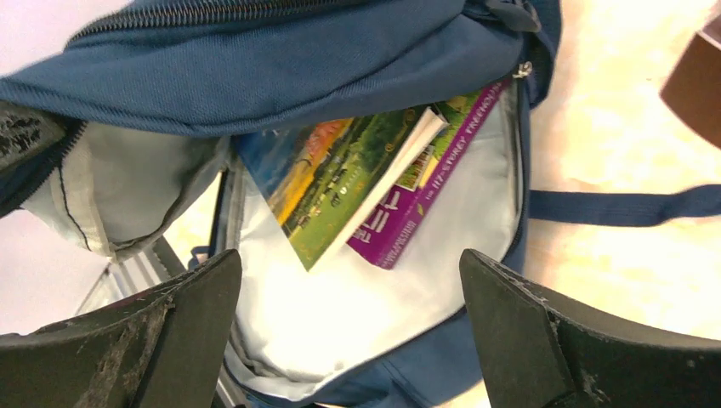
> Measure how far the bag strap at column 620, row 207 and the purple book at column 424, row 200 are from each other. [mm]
136mm.
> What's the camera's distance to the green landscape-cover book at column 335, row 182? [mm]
279mm.
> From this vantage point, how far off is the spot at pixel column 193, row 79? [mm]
117mm.
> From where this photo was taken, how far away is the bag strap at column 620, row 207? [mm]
254mm.
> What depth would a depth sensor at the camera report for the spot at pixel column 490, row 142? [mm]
299mm.
